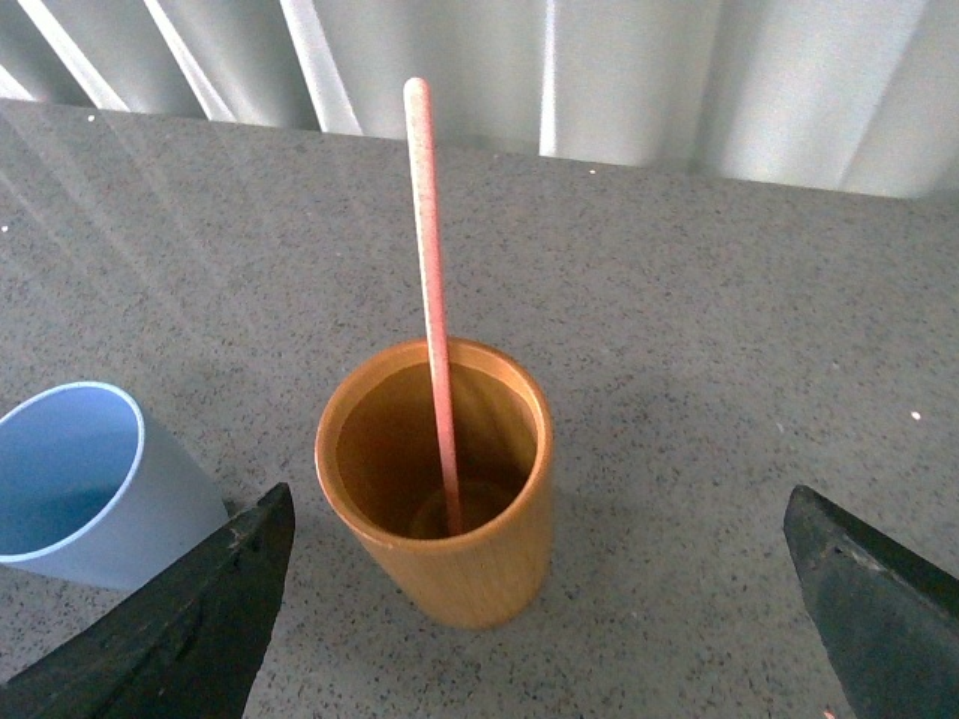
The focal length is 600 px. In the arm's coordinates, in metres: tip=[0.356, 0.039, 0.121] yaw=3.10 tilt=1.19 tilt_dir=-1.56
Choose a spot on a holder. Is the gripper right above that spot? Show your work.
Holder: at (450, 577)
Spot straight below the gripper: (553, 706)
Error right in the image ≈ -0.031 m
Error up in the image ≈ 0.024 m
Image right, in the arm's axes = (cos(yaw), sin(yaw)) = (cos(3.10), sin(3.10)) = (-0.999, 0.042)
Image up, in the arm's axes = (-sin(yaw), cos(yaw)) = (-0.042, -0.999)
Move = error right * image right + error up * image up = -0.031 * (-0.999, 0.042) + 0.024 * (-0.042, -0.999) = (0.030, -0.025) m
New position = tip + move = (0.356, 0.039) + (0.030, -0.025) = (0.386, 0.014) m
Distance to move = sqrt(0.030^2 + (-0.025)^2) = 0.039 m
Lined up (within 0.02 m)? 0.039 >= 0.02, so no
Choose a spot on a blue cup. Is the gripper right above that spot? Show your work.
Blue cup: at (84, 495)
Spot straight below the gripper: (553, 706)
Error right in the image ≈ -0.227 m
Error up in the image ≈ 0.086 m
Image right, in the arm's axes = (cos(yaw), sin(yaw)) = (cos(3.10), sin(3.10)) = (-0.999, 0.042)
Image up, in the arm's axes = (-sin(yaw), cos(yaw)) = (-0.042, -0.999)
Move = error right * image right + error up * image up = -0.227 * (-0.999, 0.042) + 0.086 * (-0.042, -0.999) = (0.223, -0.095) m
New position = tip + move = (0.356, 0.039) + (0.223, -0.095) = (0.579, -0.056) m
Distance to move = sqrt(0.223^2 + (-0.095)^2) = 0.242 m
Lined up (within 0.02 m)? 0.242 >= 0.02, so no
